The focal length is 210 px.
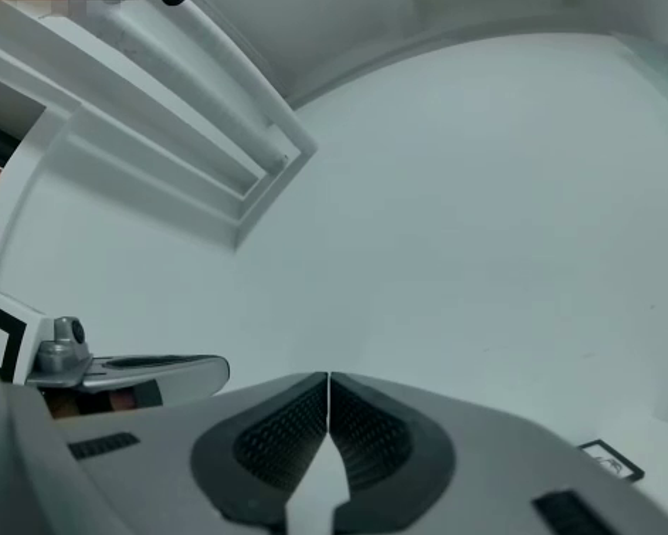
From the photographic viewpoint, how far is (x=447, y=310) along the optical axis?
1.733ft

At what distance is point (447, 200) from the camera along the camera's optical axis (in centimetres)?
61.0

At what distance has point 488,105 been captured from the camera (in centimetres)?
61.3

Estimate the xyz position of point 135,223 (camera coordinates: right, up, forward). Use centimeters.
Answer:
(-79.1, 17.8, 65.9)

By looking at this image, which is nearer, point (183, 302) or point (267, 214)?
point (183, 302)

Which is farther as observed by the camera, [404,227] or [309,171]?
[309,171]

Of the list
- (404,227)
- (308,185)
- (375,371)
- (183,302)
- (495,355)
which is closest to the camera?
(495,355)

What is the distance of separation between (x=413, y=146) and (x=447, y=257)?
0.456 meters

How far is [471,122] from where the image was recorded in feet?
2.074

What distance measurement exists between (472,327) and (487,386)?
0.154 meters

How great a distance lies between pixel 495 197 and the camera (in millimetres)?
536

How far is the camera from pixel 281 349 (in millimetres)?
736

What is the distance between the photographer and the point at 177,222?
828 mm

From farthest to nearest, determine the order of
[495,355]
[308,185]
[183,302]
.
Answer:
[308,185]
[183,302]
[495,355]

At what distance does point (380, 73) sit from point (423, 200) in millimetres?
962

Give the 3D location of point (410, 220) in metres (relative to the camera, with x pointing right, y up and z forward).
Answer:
(0.243, 0.149, 0.652)

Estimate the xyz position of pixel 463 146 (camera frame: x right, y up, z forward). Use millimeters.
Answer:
(450, 419, 626)

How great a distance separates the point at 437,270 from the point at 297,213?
61.3 centimetres

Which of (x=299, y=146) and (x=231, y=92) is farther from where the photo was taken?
(x=231, y=92)

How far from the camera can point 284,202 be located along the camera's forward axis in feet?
3.201

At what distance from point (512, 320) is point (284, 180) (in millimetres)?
1079

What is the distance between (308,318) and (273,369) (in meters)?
0.242

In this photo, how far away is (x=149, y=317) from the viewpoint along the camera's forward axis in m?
0.635
